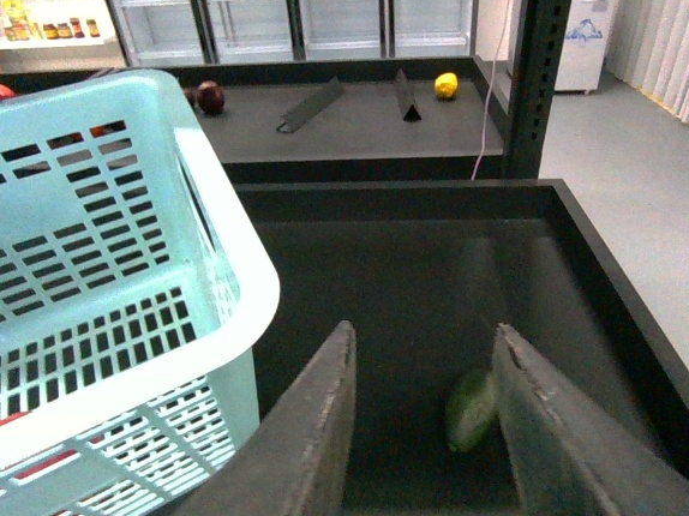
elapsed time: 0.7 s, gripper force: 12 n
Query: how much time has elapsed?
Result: 0.7 s have elapsed.
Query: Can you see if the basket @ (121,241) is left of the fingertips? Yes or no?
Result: yes
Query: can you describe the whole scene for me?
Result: it looks like a store-style space with black display bins, and a pale slotted plastic basket takes up the left side. two dark gripper fingers come in from the bottom near a green item lying in the nearest bin. further back there's another bin with a few small things in it, plus glass-fronted shelves or coolers and a white appliance.
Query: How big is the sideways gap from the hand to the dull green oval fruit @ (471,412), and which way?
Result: 80 millimetres right
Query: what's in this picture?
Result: a robot gripper is reaching toward a dark green rounded item in a black bin, with a pale teal plastic basket on the left.
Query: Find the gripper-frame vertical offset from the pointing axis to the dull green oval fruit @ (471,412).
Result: 334 millimetres down
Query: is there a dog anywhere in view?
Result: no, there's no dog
